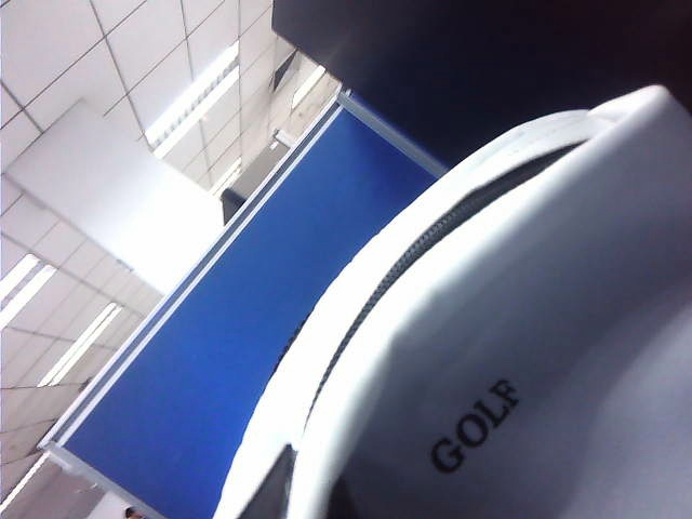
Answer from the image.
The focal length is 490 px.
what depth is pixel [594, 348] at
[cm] Approximately 10.0 cm.
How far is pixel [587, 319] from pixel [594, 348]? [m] Approximately 0.006 m.
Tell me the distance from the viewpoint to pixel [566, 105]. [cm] Approximately 34.9 cm.
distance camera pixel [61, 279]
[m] Approximately 2.548 m.
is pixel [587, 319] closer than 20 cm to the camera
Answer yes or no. Yes.
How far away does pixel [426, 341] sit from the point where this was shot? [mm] Approximately 90 mm.
